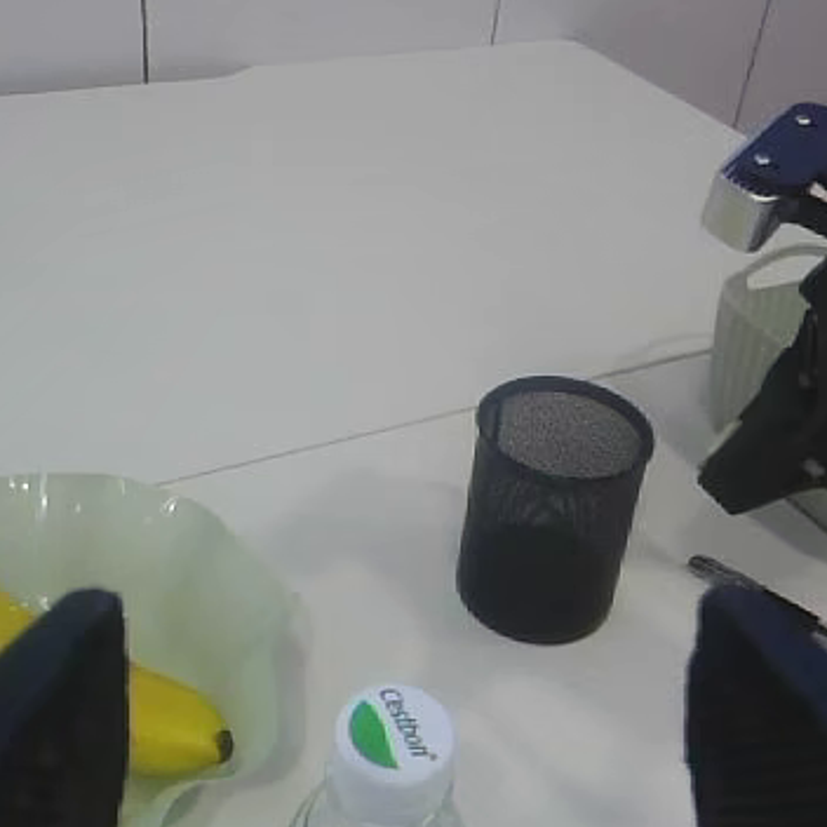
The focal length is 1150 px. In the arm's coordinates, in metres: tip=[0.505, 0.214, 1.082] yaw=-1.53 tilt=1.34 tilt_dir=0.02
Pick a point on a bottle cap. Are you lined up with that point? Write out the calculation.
Bottle cap: pixel (393, 734)
Spot straight below the gripper: below the image
Gap right in the image ≈ 0.015 m
Gap up in the image ≈ 0.107 m
Image right, in the arm's axes = (cos(yaw), sin(yaw)) = (cos(-1.53), sin(-1.53)) = (0.041, -0.999)
Image up, in the arm's axes = (-sin(yaw), cos(yaw)) = (0.999, 0.041)
Move = gap right × image right + gap up × image up = 0.015 × (0.041, -0.999) + 0.107 × (0.999, 0.041) = (0.108, -0.011) m
New position = tip + move = (0.505, 0.214) + (0.108, -0.011) = (0.613, 0.203) m
Length of the move = √(0.108² + (-0.011)²) = 0.109 m
Lined up (within 0.02 m)? 0.109 ≥ 0.02, so no
